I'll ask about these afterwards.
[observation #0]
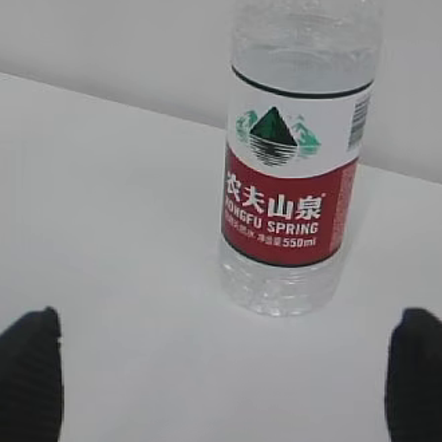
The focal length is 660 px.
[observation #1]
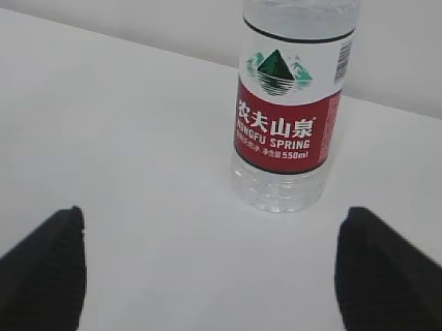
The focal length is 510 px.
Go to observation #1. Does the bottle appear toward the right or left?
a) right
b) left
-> a
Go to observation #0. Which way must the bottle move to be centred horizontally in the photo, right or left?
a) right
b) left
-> b
